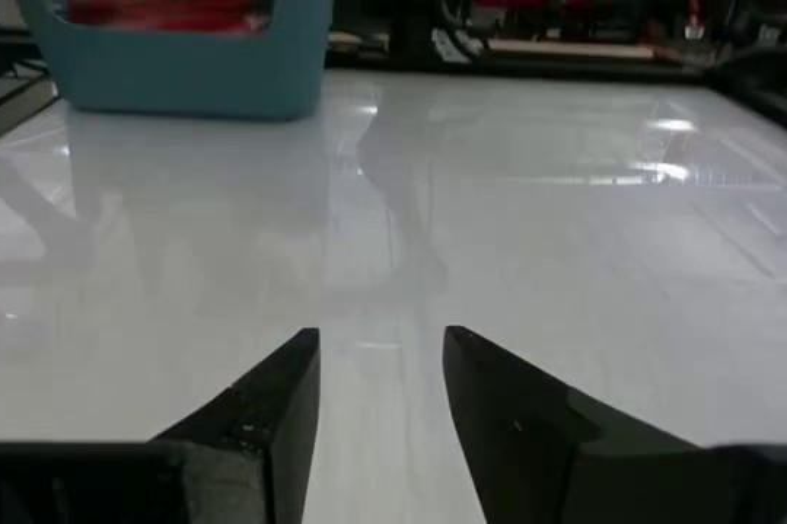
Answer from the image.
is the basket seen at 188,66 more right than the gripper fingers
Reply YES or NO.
NO
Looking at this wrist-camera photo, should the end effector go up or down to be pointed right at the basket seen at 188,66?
up
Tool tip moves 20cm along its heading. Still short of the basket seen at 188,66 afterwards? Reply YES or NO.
YES
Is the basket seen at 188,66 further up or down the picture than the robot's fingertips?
up
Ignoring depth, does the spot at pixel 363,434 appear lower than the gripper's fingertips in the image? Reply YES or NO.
YES
